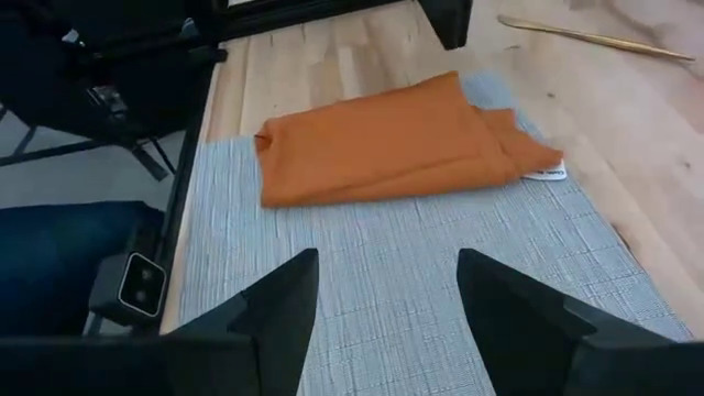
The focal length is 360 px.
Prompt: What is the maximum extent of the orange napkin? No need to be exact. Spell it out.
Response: twenty-six centimetres

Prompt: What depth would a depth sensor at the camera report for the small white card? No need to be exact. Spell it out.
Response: thirty-two centimetres

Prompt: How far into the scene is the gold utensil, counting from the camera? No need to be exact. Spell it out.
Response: forty centimetres

